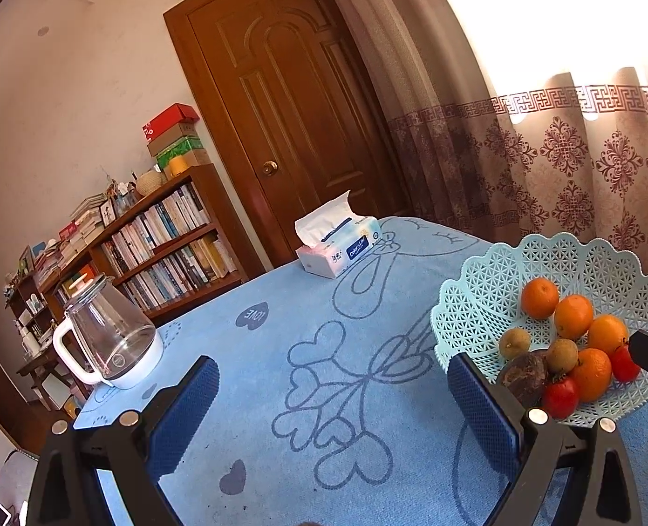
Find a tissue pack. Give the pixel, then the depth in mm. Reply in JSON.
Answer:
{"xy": [338, 247], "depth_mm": 452}

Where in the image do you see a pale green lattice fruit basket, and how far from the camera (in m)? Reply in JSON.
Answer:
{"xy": [485, 289], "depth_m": 0.248}

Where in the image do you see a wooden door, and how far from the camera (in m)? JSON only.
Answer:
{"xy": [289, 108], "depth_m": 1.213}

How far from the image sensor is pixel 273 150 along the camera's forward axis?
1289mm

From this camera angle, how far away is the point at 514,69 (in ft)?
1.460

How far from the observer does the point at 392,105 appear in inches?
37.17

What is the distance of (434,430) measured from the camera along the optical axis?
177 mm

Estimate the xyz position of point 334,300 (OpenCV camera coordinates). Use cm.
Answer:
(1.4, 5.1, 39.7)

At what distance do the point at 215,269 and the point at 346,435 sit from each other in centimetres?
123.2

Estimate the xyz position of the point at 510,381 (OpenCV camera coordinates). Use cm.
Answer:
(12.1, 7.6, 14.6)

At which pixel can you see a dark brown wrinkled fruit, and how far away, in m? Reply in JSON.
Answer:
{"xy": [525, 375], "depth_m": 0.137}

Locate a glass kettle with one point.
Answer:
(110, 340)

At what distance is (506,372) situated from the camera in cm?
15.6

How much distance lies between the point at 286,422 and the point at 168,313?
1.457 m

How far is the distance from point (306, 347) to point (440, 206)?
0.849m

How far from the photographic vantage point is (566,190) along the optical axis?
1.637ft

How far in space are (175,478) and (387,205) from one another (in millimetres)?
1366

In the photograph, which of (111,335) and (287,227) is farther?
(287,227)

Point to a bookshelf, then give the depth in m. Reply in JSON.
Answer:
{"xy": [164, 247], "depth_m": 1.264}

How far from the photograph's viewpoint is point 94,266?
1.326 m

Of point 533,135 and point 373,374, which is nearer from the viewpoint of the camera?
point 373,374

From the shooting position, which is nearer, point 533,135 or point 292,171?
point 533,135

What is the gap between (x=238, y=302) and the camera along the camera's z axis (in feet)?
1.708
